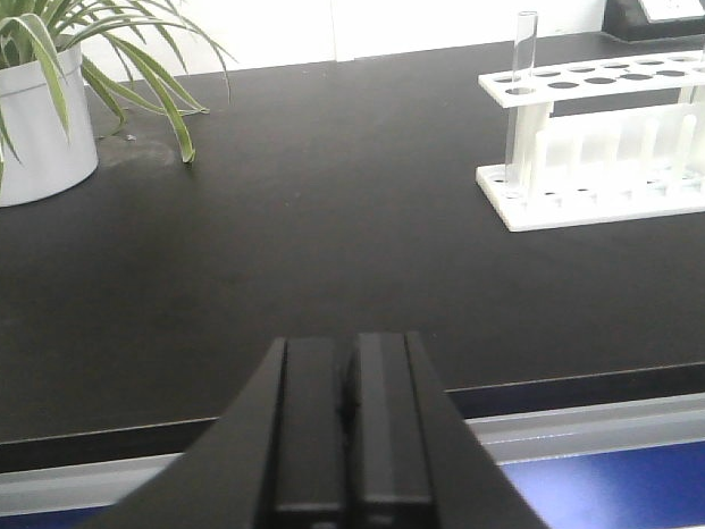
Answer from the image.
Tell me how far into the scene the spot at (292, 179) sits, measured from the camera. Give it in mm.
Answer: About 549 mm
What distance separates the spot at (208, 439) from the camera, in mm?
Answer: About 83 mm
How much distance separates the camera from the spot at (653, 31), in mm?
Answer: About 861 mm
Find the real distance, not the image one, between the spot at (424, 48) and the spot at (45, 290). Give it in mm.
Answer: About 733 mm
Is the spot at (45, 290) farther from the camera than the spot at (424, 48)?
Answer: No
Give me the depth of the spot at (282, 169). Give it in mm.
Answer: About 572 mm
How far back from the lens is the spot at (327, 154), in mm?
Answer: About 595 mm
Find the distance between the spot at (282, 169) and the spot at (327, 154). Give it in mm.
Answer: About 55 mm
